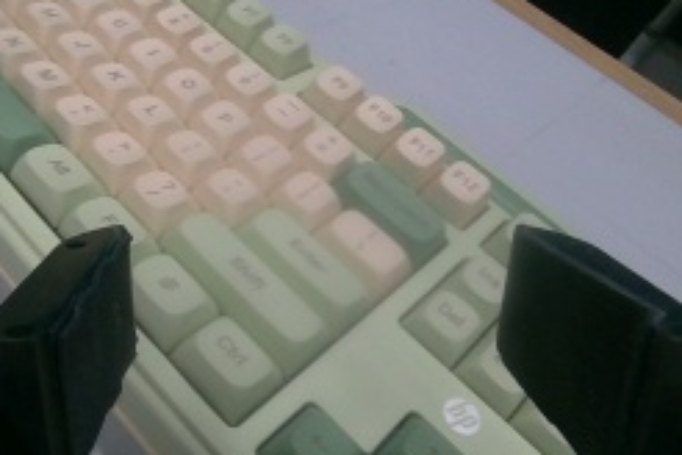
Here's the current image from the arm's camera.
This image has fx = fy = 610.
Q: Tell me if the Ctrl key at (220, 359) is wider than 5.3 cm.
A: Nope.
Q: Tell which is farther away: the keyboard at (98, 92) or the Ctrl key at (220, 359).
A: The keyboard.
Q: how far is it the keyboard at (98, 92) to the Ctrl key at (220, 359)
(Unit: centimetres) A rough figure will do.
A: About 10 cm.
